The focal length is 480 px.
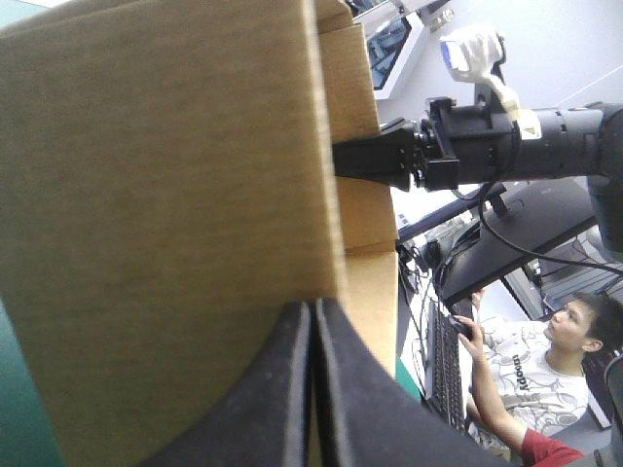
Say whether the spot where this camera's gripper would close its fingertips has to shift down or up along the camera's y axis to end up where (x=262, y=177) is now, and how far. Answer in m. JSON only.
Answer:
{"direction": "up", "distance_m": 0.039}

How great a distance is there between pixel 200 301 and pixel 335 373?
5.0cm

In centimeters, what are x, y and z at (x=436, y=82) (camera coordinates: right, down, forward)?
(53.8, -53.2, 201.8)

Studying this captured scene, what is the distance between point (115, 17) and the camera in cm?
10.6

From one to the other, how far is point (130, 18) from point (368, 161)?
0.278 metres

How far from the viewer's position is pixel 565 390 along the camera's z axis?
4.302 ft

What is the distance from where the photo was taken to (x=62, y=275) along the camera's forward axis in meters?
0.125

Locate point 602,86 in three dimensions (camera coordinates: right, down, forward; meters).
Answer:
(1.096, -0.461, 1.812)

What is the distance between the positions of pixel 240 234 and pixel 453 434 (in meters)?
0.066

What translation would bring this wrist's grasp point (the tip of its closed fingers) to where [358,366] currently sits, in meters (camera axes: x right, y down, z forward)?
(0.007, -0.004, -0.035)

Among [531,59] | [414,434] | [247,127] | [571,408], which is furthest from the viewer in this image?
[531,59]

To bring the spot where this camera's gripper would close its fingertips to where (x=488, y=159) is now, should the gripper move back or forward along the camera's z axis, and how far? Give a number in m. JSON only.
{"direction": "forward", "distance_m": 0.255}

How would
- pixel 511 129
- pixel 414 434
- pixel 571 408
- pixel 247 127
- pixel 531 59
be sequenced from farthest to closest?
pixel 531 59 → pixel 571 408 → pixel 511 129 → pixel 247 127 → pixel 414 434

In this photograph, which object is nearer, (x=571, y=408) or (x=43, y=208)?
(x=43, y=208)

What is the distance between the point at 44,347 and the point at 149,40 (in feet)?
0.286

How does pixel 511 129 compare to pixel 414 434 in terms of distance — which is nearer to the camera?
pixel 414 434

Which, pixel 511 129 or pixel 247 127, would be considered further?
pixel 511 129

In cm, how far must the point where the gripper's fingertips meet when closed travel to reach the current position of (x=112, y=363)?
5.6

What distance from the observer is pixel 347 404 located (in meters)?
0.073

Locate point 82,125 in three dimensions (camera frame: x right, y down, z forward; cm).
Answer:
(-5.2, -1.9, 11.3)

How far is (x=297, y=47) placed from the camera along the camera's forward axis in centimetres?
10.3

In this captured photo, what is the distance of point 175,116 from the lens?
0.110 meters

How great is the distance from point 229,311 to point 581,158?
0.353 meters

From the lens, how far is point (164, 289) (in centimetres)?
12.2

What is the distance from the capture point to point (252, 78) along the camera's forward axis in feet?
0.348

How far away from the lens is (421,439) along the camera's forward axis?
6.3 cm

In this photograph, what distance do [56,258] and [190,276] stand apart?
0.035 metres
